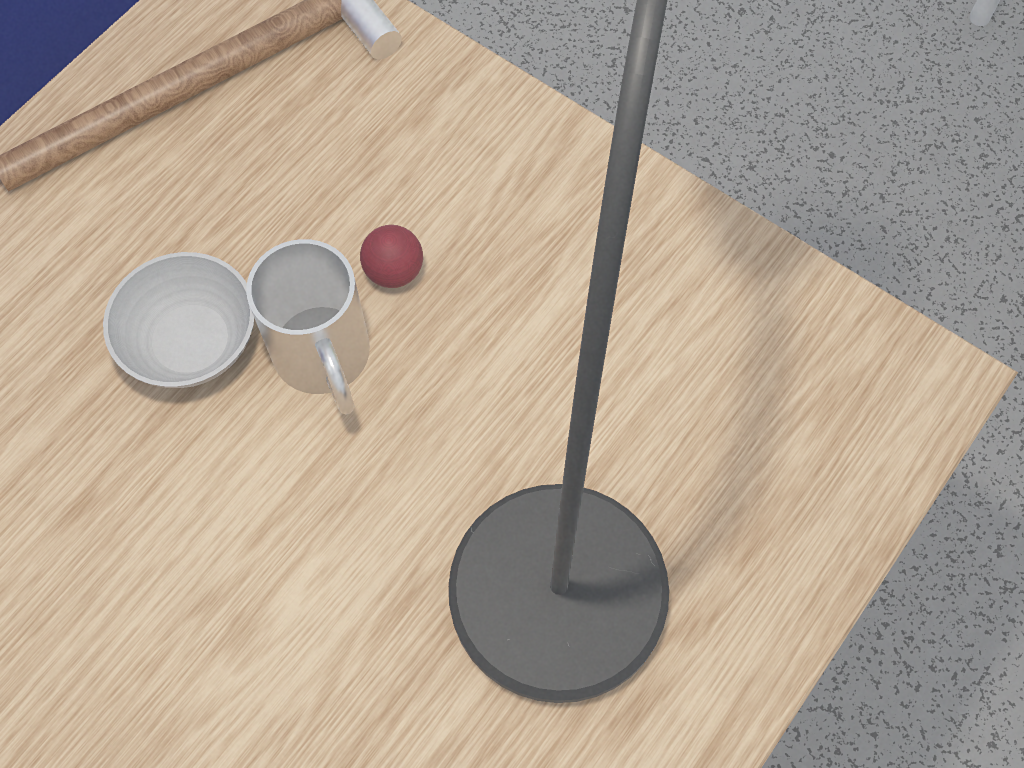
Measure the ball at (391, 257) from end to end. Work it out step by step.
Physical size ≈ 4.1 cm
Edges: (391, 225), (391, 287)
Size in pixels = 287 - 225 = 62 px
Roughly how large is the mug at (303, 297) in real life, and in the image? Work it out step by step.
Physical size ≈ 10.5 cm
Edges: (289, 241), (327, 392)
Size in pixels = sqrt((327 - 289)^2 + (392 - 241)^2) = 156 px
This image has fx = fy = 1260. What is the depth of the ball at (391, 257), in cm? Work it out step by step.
Depth = focal length * physical size / size in pixels = 1260 * 4.1 / 62 = 83.3 cm
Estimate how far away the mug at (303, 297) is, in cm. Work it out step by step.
Depth = focal length * physical size / size in pixels = 1260 * 10.5 / 156 = 84.8 cm
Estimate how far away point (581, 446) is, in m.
0.571
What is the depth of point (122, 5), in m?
1.190
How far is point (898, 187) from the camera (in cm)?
164.7
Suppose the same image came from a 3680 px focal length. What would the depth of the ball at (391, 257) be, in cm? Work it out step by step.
Depth = focal length * physical size / size in pixels = 3680 * 4.1 / 62 = 243.4 cm
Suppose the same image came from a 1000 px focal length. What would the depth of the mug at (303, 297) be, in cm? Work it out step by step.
Depth = focal length * physical size / size in pixels = 1000 * 10.5 / 156 = 67.3 cm
